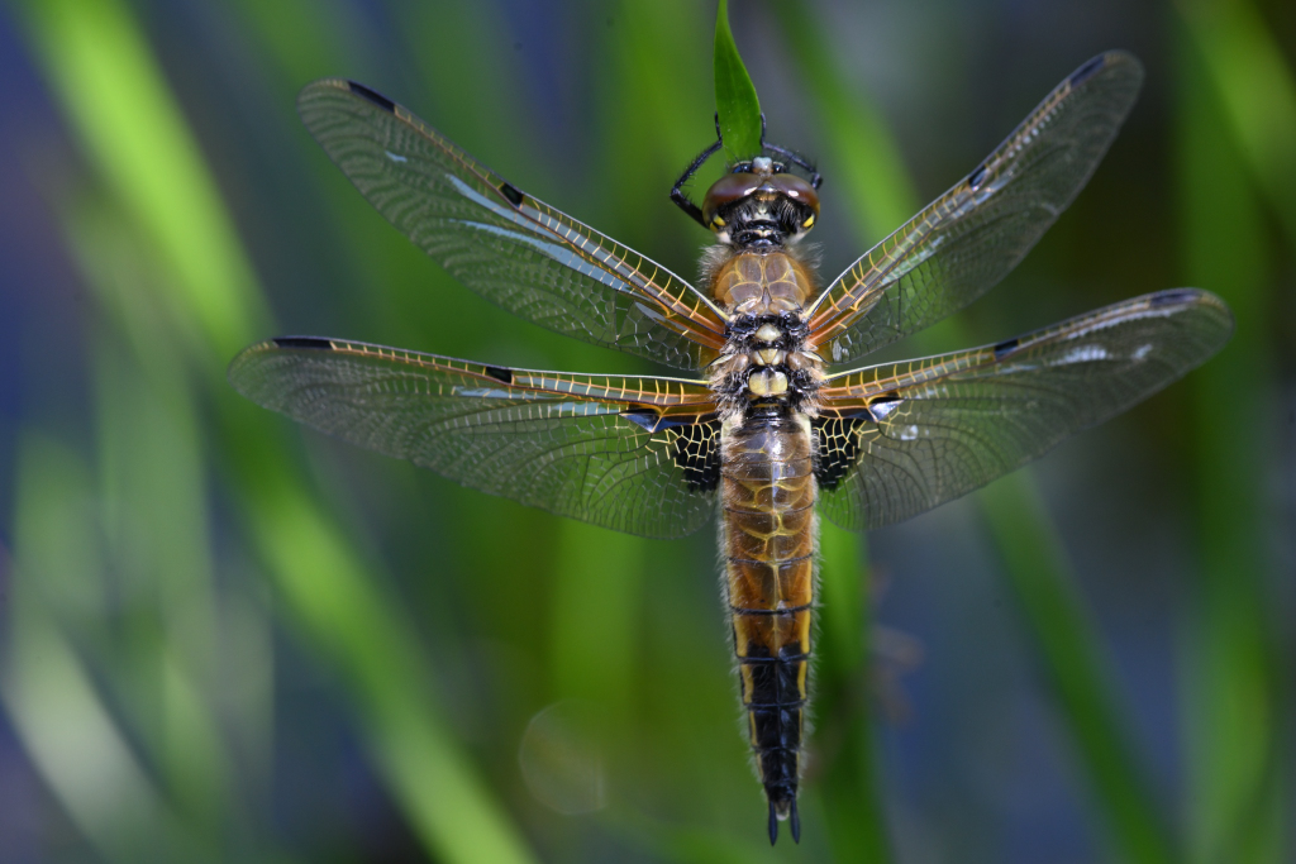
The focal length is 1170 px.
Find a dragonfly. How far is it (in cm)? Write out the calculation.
Pixel: (742, 363)
Opposite edges: (236, 363), (1200, 363)
Size in pixels = 1200 - 236 = 964 px
Actual size ≈ 6.3 cm
Distance from the camera = focal length × actual size / size in pixels = 1170 × 6.3 / 964 = 7.6 cm
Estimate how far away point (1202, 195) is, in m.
0.106
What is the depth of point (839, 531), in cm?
7.4
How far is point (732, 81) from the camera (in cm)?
6.4
